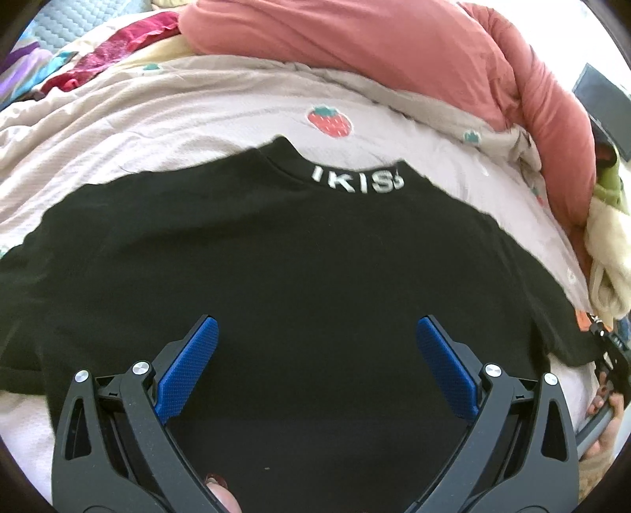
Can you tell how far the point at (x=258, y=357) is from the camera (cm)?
Approx. 12 centimetres.
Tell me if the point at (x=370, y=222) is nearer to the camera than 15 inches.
Yes.
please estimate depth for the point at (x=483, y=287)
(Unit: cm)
Approx. 18 centimetres.
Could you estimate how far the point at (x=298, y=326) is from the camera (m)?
Approx. 0.13 metres.
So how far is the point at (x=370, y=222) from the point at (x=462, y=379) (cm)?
Approx. 14 centimetres.
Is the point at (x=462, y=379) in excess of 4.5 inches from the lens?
No.
